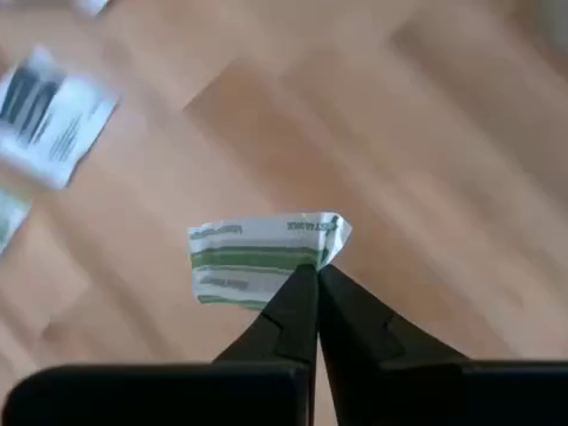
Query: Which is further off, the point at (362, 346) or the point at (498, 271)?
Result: point at (498, 271)
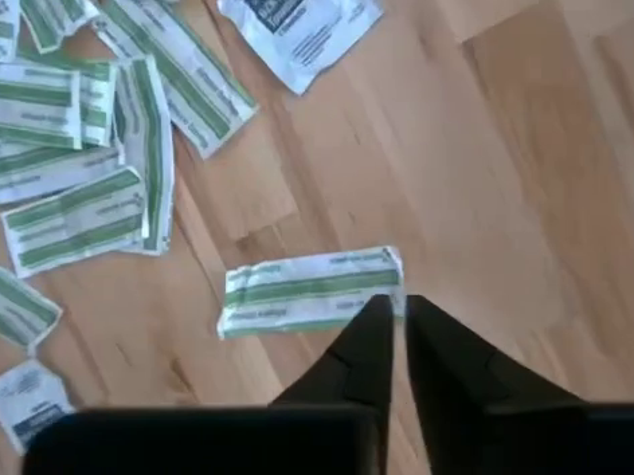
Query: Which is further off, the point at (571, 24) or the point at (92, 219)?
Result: point at (92, 219)
